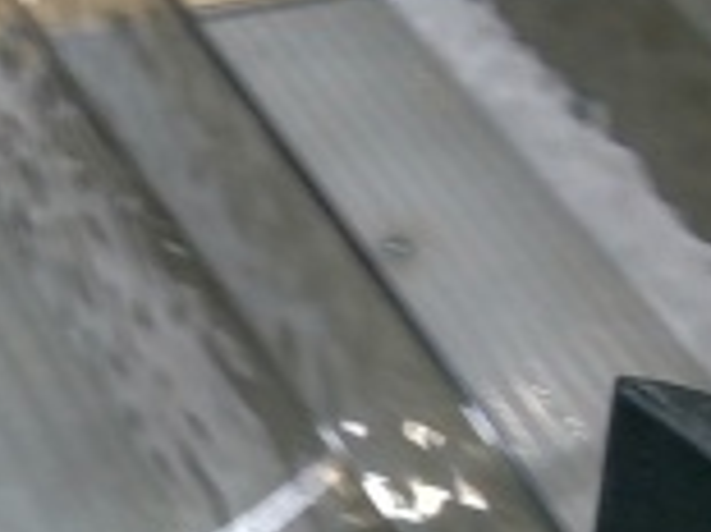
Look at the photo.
Prompt: is the spot at pixel column 644, row 89 further away than 60 centimetres from cam
Response: no

Prompt: Compared with the spot at pixel column 419, row 236, is the spot at pixel column 424, row 442 farther from the camera?
Response: no

Prompt: Estimate the camera's range to the spot at pixel column 153, row 337. No need to be exact.
Response: 22 centimetres

Prompt: Does the spot at pixel column 245, row 185 lie beyond 40 centimetres of the camera?
Response: no

Prompt: How far apart, point to point, are the spot at pixel column 502, row 428 and the spot at pixel column 419, row 236? No need to be exact.
Response: 7 centimetres

Prompt: Report the depth value at the spot at pixel column 502, row 428. No need to be exact.
Response: 29 centimetres

Prompt: What's the camera's distance to the spot at pixel column 194, row 506? No need to be exact.
Response: 23 centimetres

